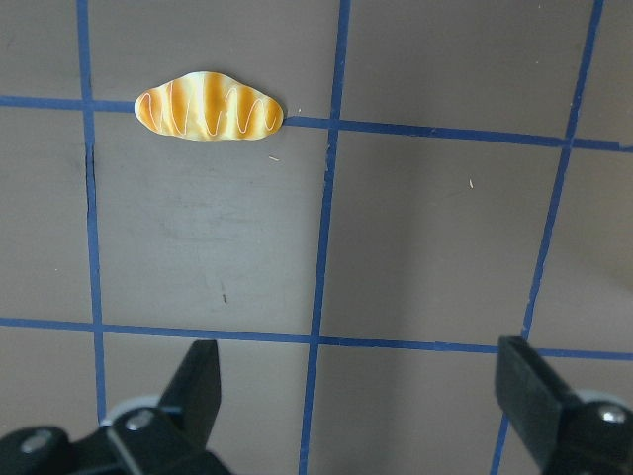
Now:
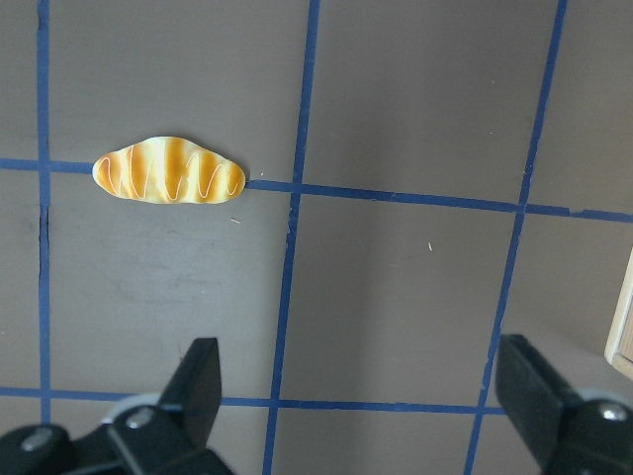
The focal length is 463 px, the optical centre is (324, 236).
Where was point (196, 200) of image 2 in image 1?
[235, 136]
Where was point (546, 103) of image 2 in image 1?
[598, 28]
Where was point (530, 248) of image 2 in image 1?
[576, 185]
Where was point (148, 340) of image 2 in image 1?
[192, 278]
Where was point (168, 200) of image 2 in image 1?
[208, 136]
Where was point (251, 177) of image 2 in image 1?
[289, 113]
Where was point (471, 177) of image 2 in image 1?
[515, 110]
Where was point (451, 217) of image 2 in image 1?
[493, 152]
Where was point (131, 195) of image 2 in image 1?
[172, 131]
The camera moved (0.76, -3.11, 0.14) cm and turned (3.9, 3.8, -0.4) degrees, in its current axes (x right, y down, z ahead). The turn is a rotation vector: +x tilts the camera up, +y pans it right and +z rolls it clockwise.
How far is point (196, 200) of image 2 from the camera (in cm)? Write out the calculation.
In image 1: (235, 136)
Lens distortion: small
With the camera's turn undone = (235, 136) rotated by (-3.9, -3.8, 0.4) degrees = (205, 167)
Disparity in y = 167 - 200 = -33 px
Pixels from centre = 167 - 236 = -69 px
Depth = (focal length * move down - pixels from centre * move ahead) / disparity = (463 * (-3.11) - (-69) * 0.14) / (-33) = (-1439.93 - (-9.66)) / (-33) = -1430.27 / (-33) = 43.3 cm
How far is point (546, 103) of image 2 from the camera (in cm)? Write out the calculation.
In image 1: (598, 28)
Lens distortion: small
With the camera's turn undone = (598, 28) rotated by (-3.9, -3.8, 0.4) degrees = (553, 73)
Disparity in y = 73 - 103 = -30 px
Pixels from centre = 73 - 236 = -163 px
Depth = (focal length * move down - pixels from centre * move ahead) / disparity = (463 * (-3.11) - (-163) * 0.14) / (-30) = (-1439.93 - (-22.82)) / (-30) = -1417.11 / (-30) = 47.2 cm
